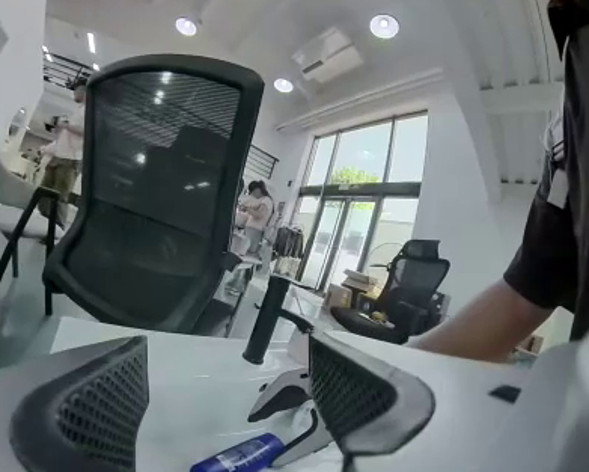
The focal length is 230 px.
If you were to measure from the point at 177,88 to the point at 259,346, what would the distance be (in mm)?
511

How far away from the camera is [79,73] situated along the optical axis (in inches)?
119.48

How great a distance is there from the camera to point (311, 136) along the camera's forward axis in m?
6.13

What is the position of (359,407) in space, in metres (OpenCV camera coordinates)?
(0.023, 0.054, 0.066)

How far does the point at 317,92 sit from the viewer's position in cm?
558.5

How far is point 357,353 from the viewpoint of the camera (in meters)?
0.07

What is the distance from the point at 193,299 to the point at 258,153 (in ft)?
20.57

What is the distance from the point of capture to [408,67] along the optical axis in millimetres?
3834

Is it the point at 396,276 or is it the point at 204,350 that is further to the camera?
the point at 396,276

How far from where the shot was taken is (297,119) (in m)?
5.91

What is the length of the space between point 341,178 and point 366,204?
3.303 feet

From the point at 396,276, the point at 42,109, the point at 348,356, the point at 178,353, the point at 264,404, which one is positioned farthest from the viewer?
the point at 42,109

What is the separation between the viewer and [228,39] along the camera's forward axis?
432.6cm

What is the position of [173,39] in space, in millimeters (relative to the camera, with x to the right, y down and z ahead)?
(-2639, -4883, 3930)

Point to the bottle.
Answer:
[238,462]

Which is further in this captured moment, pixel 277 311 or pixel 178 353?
pixel 277 311

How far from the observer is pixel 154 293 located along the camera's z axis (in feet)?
1.32

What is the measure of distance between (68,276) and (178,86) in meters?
0.49
